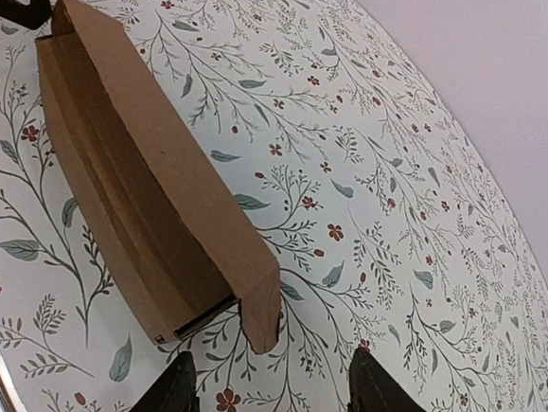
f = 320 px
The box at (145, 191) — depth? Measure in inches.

5 in

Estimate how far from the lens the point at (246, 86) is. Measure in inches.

13 in

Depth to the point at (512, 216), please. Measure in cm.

49 cm

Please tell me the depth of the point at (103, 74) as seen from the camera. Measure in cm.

11 cm

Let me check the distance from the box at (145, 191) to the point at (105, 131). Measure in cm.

4 cm

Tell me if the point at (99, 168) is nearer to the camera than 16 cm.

Yes

